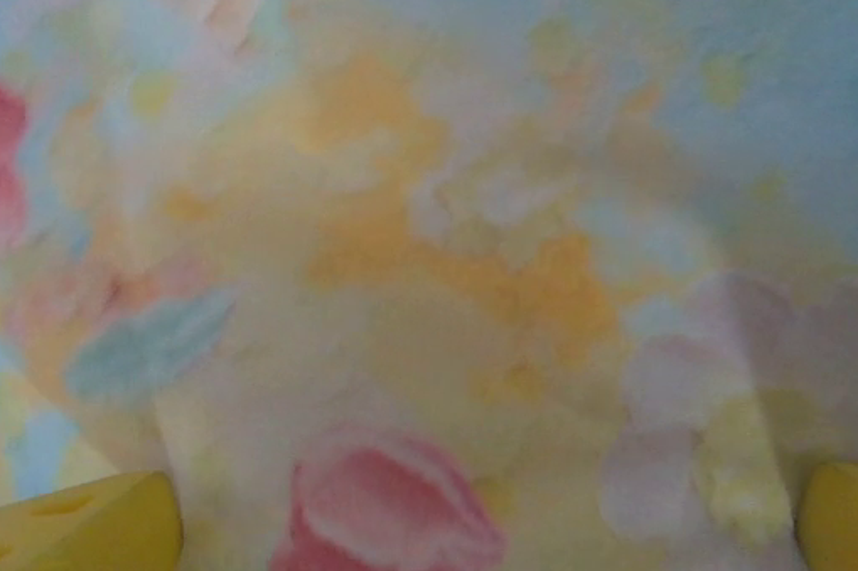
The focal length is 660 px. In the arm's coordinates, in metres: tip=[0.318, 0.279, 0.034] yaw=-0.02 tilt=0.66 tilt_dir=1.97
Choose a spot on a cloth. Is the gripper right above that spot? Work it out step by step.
Cloth: pixel (481, 209)
Spot straight below the gripper: (498, 497)
Offset right in the picture ≈ -0.002 m
Offset up in the picture ≈ 0.043 m
Picture right, in the arm's axes = (cos(yaw), sin(yaw)) = (cos(-0.02), sin(-0.02)) = (1.000, -0.020)
Picture up, in the arm's axes = (-sin(yaw), cos(yaw)) = (0.020, 1.000)
Move = offset right × picture right + offset up × picture up = -0.002 × (1.000, -0.020) + 0.043 × (0.020, 1.000) = (-0.001, 0.043) m
Goal = tip + move = (0.318, 0.279) + (-0.001, 0.043) = (0.317, 0.322) m
Length of the move = √((-0.001)² + 0.043²) = 0.043 m
Lined up (within 0.02 m)? 0.043 ≥ 0.02, so no
